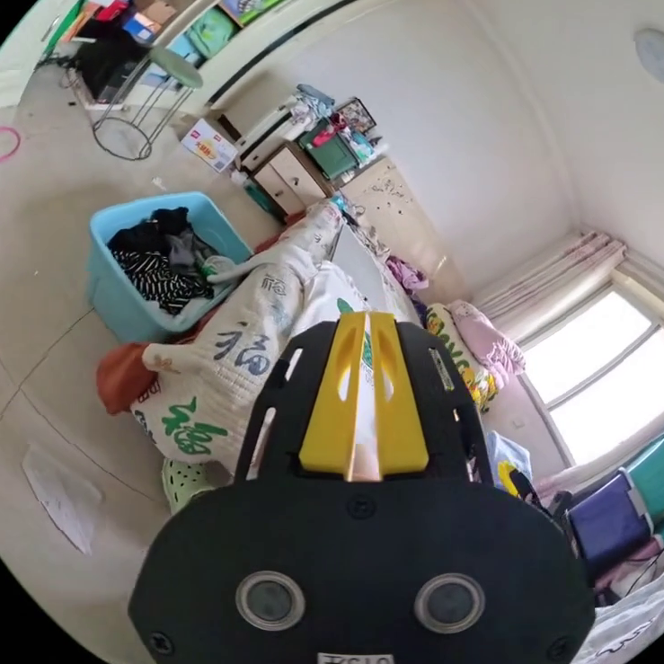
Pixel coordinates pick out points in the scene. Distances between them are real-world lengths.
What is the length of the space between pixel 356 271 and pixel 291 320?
691 mm

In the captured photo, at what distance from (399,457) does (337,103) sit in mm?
2486

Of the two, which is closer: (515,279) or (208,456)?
(208,456)

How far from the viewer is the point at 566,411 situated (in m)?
1.378

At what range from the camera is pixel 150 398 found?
0.375m

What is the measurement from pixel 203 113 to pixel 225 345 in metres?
2.282

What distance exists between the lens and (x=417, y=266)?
93.87 inches

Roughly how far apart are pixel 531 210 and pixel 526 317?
124.4 centimetres

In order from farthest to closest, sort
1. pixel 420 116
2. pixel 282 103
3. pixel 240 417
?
pixel 420 116 > pixel 282 103 > pixel 240 417

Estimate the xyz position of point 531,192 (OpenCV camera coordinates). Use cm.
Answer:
(205.4, -143.4, 181.5)

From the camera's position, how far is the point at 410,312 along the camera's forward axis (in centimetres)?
188.3

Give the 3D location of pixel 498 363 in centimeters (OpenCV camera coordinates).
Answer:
(112.1, 23.8, 147.1)

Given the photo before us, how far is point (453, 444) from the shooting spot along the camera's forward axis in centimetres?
6.3

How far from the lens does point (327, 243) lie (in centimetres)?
108.2

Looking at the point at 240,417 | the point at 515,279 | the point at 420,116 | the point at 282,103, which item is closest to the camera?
the point at 240,417

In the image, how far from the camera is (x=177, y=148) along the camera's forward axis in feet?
3.701

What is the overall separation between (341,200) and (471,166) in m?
1.365

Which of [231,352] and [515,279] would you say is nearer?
[231,352]

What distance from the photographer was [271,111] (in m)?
1.343

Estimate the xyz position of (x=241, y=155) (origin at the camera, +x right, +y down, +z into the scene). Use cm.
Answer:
(-72.7, -128.2, 154.4)

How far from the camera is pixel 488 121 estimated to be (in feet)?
4.882

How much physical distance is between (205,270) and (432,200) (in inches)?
84.28

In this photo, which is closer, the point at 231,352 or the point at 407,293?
the point at 231,352
